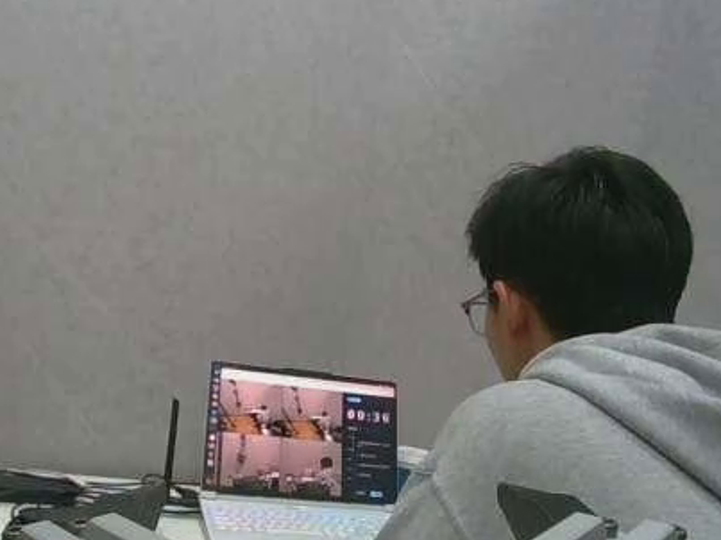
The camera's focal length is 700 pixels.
Q: Depth to point (x=587, y=67), please. Measure in cm. Round it. Tell me briefly.
A: The range from the camera to point (x=587, y=67) is 161 centimeters.
Q: If you stretched a string from the laptop at (x=303, y=458) straight to point (x=457, y=101), how long would it be (cm)? Round it. Answer in a sentence.
A: Measured in 3D, the distance from the laptop at (x=303, y=458) to point (x=457, y=101) is 81 centimeters.
Q: Which is at less depth: point (x=265, y=322) or the laptop at (x=303, y=458)? Answer in a sentence.
A: Comparing how far point (x=265, y=322) and the laptop at (x=303, y=458) are from the camera, the nearer is the laptop at (x=303, y=458).
Q: Give me the range from the camera to point (x=610, y=474). Measure in cm. Round it. Answer in a sentence.
A: The estimated depth of point (x=610, y=474) from the camera is 45 centimeters.
Q: If you stretched a string from point (x=711, y=2) straight to point (x=265, y=322), how long would it be (cm)? Round it. Answer in a sentence.
A: Measured in 3D, the distance from point (x=711, y=2) to point (x=265, y=322) is 111 centimeters.
Q: How far from the camera would you say point (x=457, y=101) is (cm)? Round it. Answer in a sentence.
A: Relative to the camera, point (x=457, y=101) sits at a depth of 152 centimeters.
Q: Tell me the distance from the viewpoint to point (x=414, y=413). Measure in cm. Round it. Tell me briefly.
A: The scene depth at point (x=414, y=413) is 145 centimeters.
